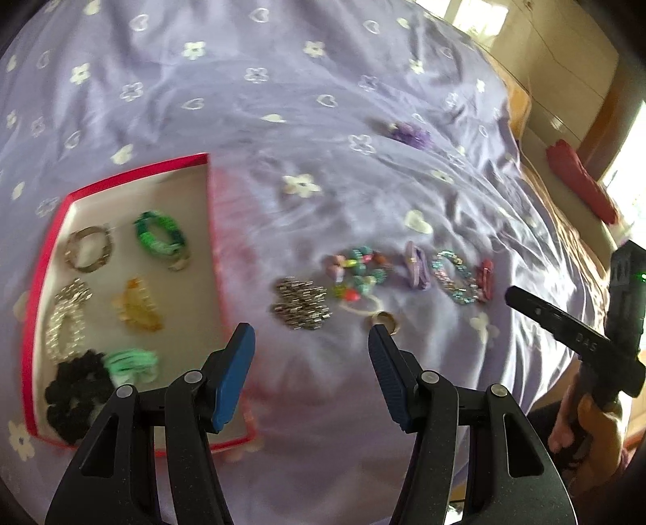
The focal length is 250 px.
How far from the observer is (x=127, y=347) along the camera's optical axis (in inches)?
5.80

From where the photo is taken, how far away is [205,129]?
29.9 centimetres

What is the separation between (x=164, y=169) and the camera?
243mm

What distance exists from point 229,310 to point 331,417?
0.107 meters

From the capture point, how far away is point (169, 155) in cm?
27.6

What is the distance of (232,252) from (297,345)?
0.327 feet

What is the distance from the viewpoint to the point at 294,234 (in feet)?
0.776

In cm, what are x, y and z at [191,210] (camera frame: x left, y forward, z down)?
(12.2, 22.9, -5.6)

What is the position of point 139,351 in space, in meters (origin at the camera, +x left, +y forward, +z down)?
(0.111, 0.126, 0.055)

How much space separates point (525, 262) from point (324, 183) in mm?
333

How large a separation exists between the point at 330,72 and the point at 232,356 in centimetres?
54.9

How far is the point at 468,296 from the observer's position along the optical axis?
0.226 metres

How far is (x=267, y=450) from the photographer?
0.399 feet

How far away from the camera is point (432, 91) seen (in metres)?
0.445

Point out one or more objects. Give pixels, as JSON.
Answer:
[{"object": "black scrunchie", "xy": [74, 393]}, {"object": "gold ring", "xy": [386, 322]}, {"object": "green bracelet", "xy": [160, 238]}, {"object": "colourful bead bracelet", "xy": [357, 271]}, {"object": "red-rimmed box", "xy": [211, 227]}, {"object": "silver bracelet", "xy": [301, 302]}]

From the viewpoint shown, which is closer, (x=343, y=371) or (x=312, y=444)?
(x=312, y=444)

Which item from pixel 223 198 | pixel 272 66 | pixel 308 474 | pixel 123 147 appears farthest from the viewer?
pixel 272 66

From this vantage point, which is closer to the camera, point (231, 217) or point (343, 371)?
point (343, 371)
